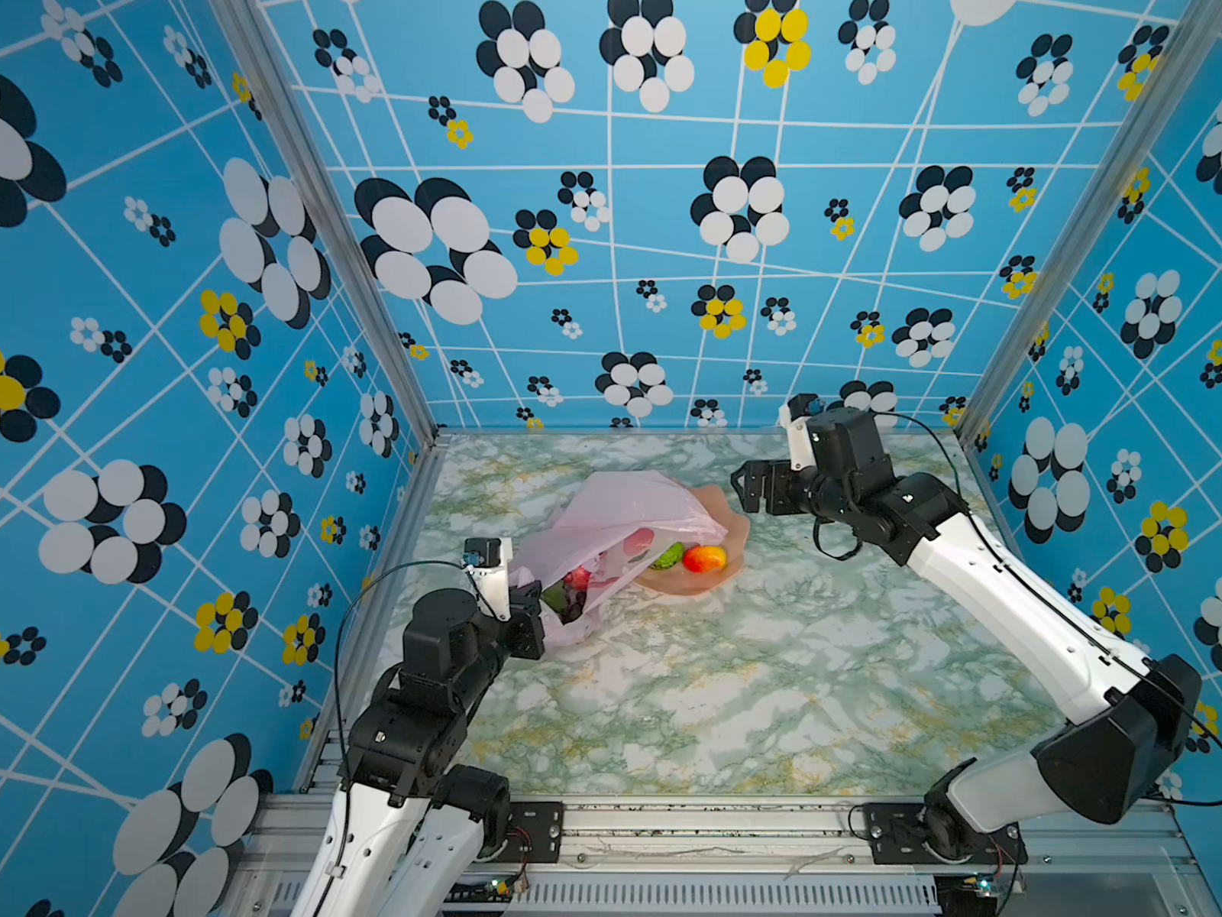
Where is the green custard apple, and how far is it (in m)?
(673, 554), 0.964 m
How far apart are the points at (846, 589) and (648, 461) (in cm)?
46.0
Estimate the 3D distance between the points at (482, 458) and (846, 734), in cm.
85.5
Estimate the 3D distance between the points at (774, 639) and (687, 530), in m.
0.266
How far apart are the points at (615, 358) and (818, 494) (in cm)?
62.3
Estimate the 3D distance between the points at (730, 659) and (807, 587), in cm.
19.6
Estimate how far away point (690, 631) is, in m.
0.941
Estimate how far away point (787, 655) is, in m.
0.915
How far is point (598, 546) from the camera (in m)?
0.812
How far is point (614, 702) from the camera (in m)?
0.866
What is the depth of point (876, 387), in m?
1.190
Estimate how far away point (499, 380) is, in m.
1.175
